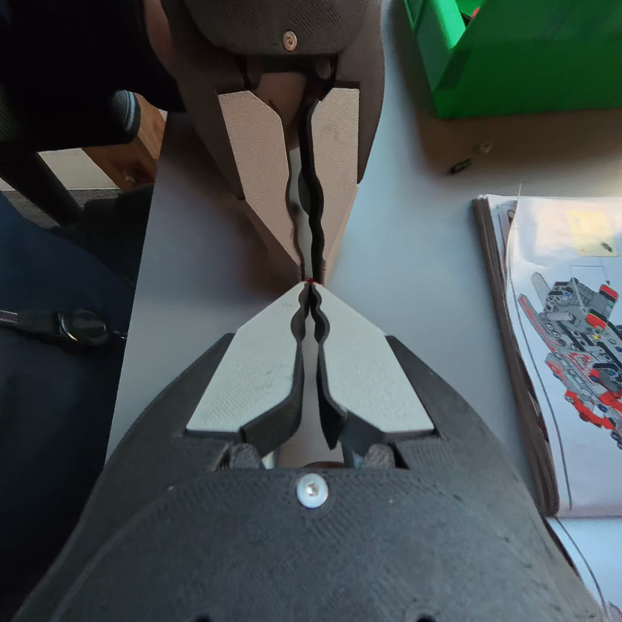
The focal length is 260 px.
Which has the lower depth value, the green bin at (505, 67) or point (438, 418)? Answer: Point (438, 418)
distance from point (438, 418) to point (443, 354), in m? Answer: 0.105 m
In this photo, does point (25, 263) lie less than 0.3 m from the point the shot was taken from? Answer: Yes
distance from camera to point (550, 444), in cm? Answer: 13.3 cm
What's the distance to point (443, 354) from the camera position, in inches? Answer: 6.3 in
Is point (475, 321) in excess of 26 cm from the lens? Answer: No
